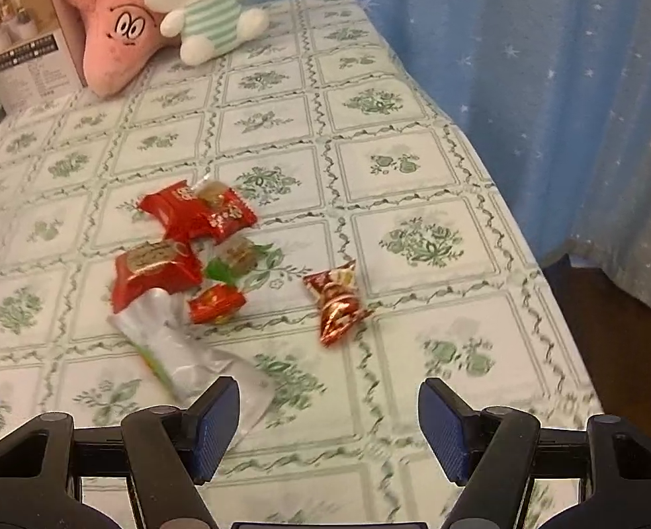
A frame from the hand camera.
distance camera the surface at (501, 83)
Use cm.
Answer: ~80.7 centimeters.
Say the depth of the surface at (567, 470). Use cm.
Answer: ~8.2 centimeters.
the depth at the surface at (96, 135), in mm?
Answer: ~477 millimeters.
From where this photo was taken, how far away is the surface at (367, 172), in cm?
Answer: ~38.2 centimeters.
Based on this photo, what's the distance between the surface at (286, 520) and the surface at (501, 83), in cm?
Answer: ~81.1 centimeters.
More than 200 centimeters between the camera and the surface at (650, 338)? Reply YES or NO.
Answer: NO.
